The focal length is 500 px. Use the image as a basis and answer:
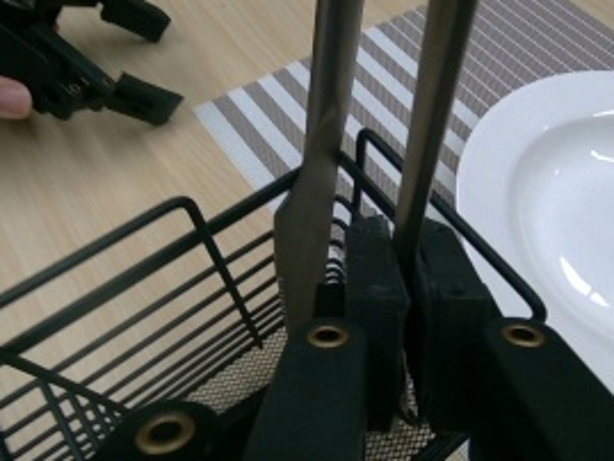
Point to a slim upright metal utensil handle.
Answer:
[439, 87]

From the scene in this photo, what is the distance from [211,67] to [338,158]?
25.1 centimetres

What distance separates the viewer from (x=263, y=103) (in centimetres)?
32.9

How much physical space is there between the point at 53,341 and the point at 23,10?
16.9 cm

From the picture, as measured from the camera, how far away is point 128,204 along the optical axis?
11.57 inches

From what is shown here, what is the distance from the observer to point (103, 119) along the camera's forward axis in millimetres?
326

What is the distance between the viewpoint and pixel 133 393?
0.233 metres

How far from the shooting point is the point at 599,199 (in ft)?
0.896

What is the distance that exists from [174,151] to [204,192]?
0.123 feet

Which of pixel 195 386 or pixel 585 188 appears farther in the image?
pixel 585 188

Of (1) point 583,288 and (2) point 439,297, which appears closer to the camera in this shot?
(2) point 439,297

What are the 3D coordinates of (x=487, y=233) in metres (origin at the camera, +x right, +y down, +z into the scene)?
(0.090, 0.002, 0.239)

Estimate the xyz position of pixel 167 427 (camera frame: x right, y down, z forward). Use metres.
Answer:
(-0.016, 0.023, 0.061)

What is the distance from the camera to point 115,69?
350mm

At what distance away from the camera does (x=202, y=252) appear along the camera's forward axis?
0.276 metres

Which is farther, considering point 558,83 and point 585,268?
point 558,83

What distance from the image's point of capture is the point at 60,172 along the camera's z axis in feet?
1.006

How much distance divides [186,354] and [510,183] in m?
0.190
